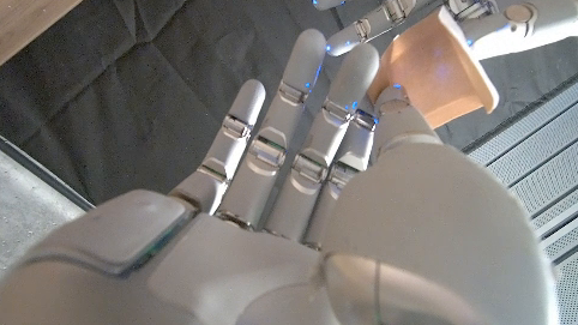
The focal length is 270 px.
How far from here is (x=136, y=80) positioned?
0.61 meters

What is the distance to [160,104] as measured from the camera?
642mm

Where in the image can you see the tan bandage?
[441, 76]

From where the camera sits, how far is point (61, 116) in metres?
0.60

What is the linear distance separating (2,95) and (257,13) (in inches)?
21.62

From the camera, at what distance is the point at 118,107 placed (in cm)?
62.5

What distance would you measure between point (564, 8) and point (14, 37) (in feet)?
2.26

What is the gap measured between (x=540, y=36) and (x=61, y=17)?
683 millimetres

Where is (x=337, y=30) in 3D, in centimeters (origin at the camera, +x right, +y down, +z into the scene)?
(11.9, -29.5, 65.8)

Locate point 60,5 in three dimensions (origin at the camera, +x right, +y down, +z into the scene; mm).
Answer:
(-380, -241, 463)

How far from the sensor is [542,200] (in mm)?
1207

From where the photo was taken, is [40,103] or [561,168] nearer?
[40,103]

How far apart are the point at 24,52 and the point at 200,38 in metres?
0.34

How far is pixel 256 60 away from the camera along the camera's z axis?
648 millimetres

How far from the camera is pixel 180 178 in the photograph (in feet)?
2.35

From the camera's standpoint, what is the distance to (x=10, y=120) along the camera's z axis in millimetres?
584

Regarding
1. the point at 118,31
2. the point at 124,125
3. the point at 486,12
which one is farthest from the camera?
the point at 124,125

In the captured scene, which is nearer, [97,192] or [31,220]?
[31,220]
